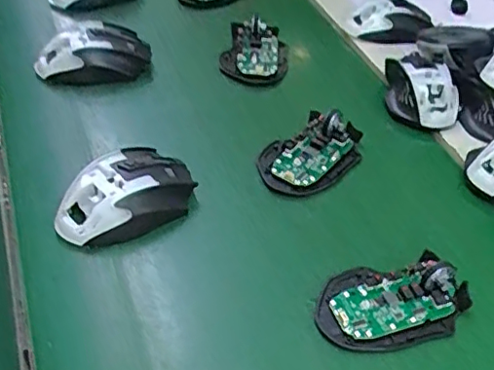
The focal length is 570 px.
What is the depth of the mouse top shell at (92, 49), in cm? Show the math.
Edge pixels: (36, 57), (152, 57)
True size ≈ 12.1 cm
Size in pixels = 152 − 36 = 116 px
Depth = focal length × true size ÷ size in pixels = 570 × 12.1 ÷ 116 = 59.5 cm
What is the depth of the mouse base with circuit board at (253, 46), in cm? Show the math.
Edge pixels: (254, 14), (254, 86)
True size ≈ 8.0 cm
Size in pixels = 86 − 14 = 72 px
Depth = focal length × true size ÷ size in pixels = 570 × 8.0 ÷ 72 = 63.3 cm
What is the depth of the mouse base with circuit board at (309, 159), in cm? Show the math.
Edge pixels: (269, 189), (352, 123)
True size ≈ 9.8 cm
Size in pixels = √((352 − 269)² + (189 − 123)²) = 106 px
Depth = focal length × true size ÷ size in pixels = 570 × 9.8 ÷ 106 = 52.7 cm
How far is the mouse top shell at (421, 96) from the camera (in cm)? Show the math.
Edge pixels: (417, 52), (417, 128)
True size ≈ 8.0 cm
Size in pixels = 128 − 52 = 76 px
Depth = focal length × true size ÷ size in pixels = 570 × 8.0 ÷ 76 = 60.0 cm
